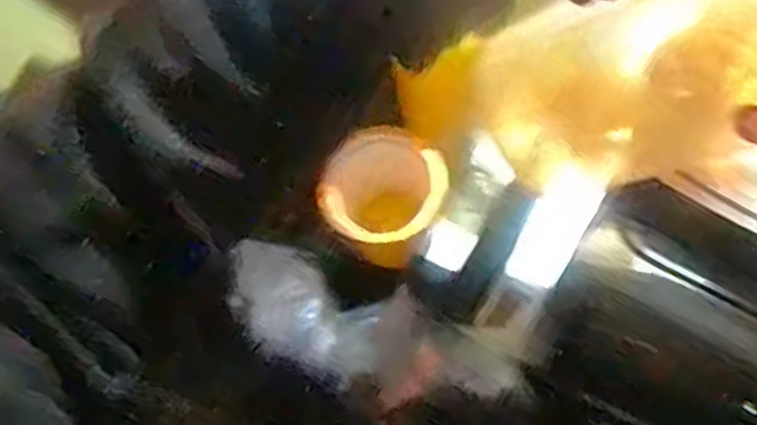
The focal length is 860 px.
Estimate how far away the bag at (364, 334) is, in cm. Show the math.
Edge pixels: (232, 276), (522, 385)
Physical size ~ 18.8 cm
Apparent size = sqrt((522 - 232)**2 + (385 - 276)**2) = 310 px
Depth = focal length * physical size / apparent size = 860 * 18.8 / 310 = 52.2 cm
